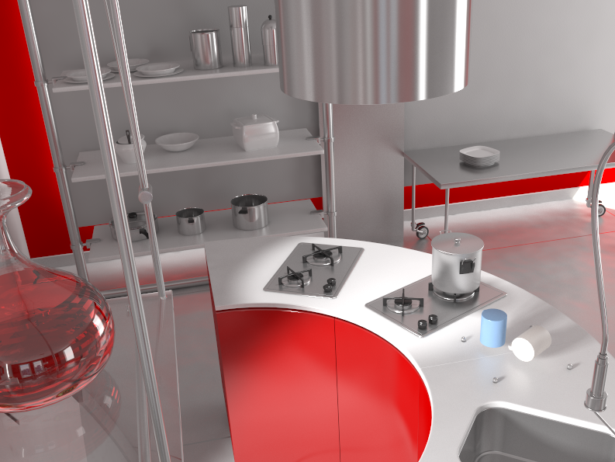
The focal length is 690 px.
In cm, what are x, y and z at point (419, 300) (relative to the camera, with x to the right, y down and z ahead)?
(40, 25, 247)

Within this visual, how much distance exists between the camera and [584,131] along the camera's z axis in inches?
200

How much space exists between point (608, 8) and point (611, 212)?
5.07 feet

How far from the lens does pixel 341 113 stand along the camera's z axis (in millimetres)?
4639

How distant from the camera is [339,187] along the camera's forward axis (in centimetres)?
484

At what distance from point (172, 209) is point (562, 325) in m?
3.03

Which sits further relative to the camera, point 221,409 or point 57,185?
point 57,185

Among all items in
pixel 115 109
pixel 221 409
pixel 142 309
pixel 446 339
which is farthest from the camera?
pixel 115 109

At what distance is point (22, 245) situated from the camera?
4.78m

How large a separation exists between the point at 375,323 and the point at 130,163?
2262 millimetres

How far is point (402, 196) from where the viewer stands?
4.97m

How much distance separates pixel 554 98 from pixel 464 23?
10.4 ft

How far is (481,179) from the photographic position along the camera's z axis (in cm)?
426

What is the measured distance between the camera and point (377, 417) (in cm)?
252

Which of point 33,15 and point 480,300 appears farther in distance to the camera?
point 33,15

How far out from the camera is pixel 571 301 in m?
4.17

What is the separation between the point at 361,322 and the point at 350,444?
588 millimetres

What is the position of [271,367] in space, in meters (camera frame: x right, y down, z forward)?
(-0.14, 0.54, 2.70)

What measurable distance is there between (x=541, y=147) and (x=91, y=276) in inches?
129

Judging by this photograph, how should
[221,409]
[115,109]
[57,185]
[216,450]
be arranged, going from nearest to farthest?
[216,450] → [221,409] → [115,109] → [57,185]

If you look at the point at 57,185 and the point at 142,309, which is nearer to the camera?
the point at 142,309

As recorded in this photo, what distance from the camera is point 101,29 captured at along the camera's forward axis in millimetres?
4203

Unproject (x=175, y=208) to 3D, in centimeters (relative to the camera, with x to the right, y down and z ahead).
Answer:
(-90, -15, 473)
